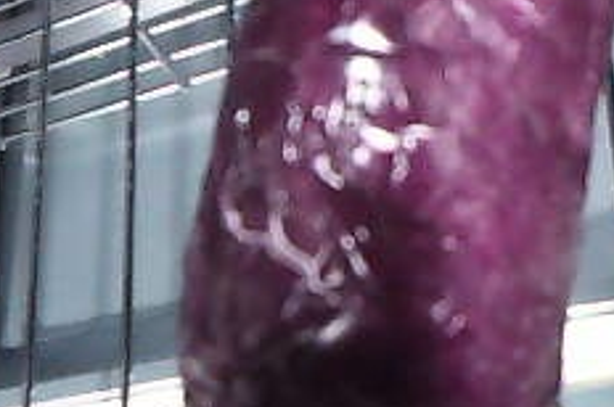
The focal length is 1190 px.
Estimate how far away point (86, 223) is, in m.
0.297
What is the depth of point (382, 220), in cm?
9.4
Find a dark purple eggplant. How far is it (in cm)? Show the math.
Location: (393, 191)
Endpoints: (216, 139), (582, 213)
Size in pixels = √((582 - 216)² + (213 - 139)²) = 373 px
Actual size ≈ 3.2 cm
Depth = focal length · actual size / size in pixels = 1190 · 3.2 / 373 = 10.2 cm
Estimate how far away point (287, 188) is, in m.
0.096
